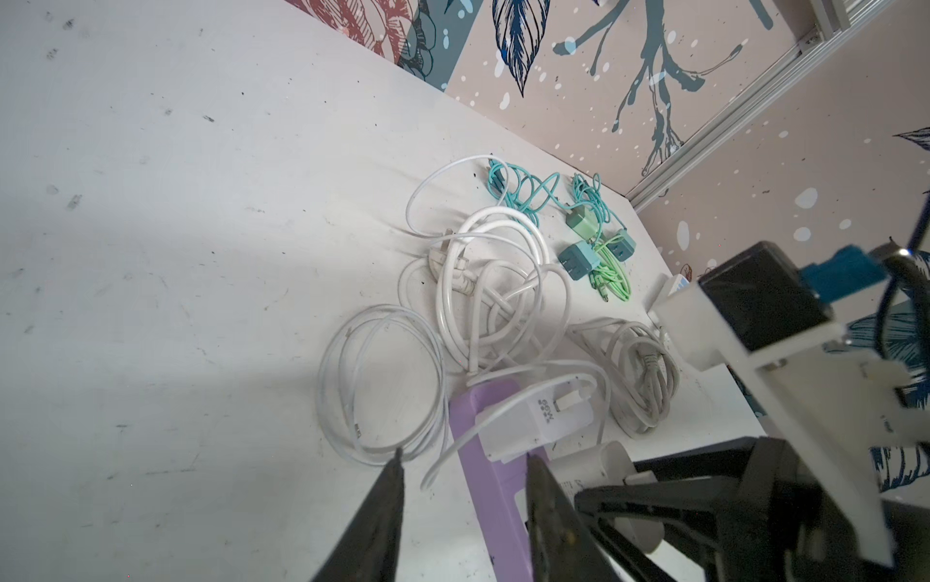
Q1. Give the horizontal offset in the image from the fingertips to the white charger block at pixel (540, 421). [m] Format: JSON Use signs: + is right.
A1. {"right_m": 0.044}

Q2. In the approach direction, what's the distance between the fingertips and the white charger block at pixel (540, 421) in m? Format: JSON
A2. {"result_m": 0.067}

